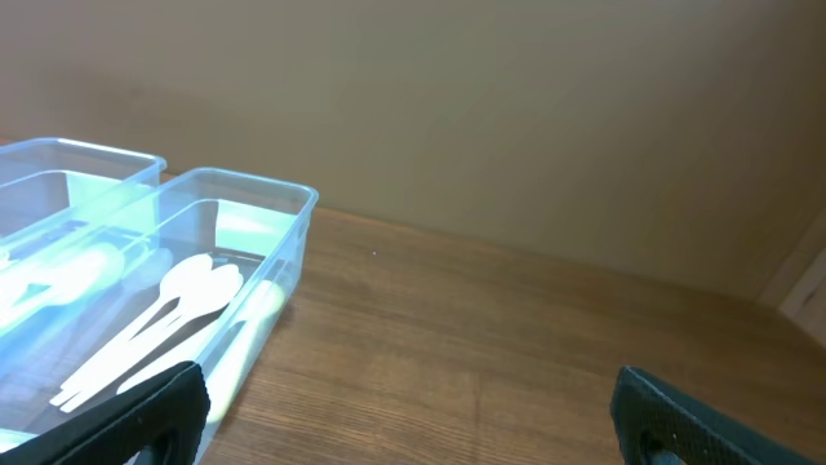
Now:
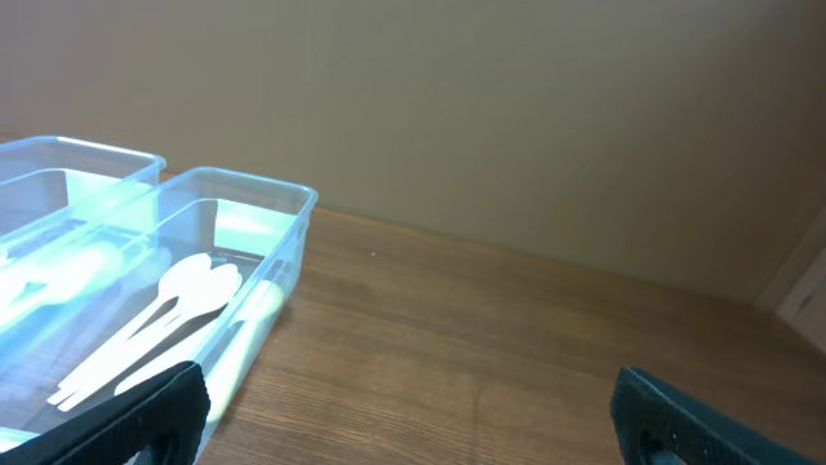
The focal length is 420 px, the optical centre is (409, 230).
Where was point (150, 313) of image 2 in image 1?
[151, 314]
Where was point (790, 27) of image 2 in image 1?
[792, 23]
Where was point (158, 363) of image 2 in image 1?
[159, 364]
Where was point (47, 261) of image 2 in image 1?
[48, 262]
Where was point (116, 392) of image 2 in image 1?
[118, 392]
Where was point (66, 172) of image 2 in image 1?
[67, 174]
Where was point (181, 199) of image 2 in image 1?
[182, 200]
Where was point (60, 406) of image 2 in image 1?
[62, 407]
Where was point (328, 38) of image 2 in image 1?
[328, 37]
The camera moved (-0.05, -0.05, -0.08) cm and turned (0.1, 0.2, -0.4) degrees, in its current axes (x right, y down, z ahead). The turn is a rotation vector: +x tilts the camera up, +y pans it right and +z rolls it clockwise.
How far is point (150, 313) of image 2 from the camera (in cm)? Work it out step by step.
Match in image 1: (151, 314)
Lens distortion: small
With the camera's turn undone = (151, 314) rotated by (-0.1, -0.2, 0.4) degrees = (148, 313)
Shift in x = 148 - 150 = -2 px, too small to triangulate
Depth by eye: about 35.0 cm
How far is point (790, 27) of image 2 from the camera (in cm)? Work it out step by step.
Match in image 1: (792, 23)
Lens distortion: small
With the camera's turn undone = (792, 23) rotated by (-0.1, -0.2, 0.4) degrees = (790, 27)
Shift in x = 790 - 790 = 0 px, too small to triangulate
Depth by eye: about 49.0 cm
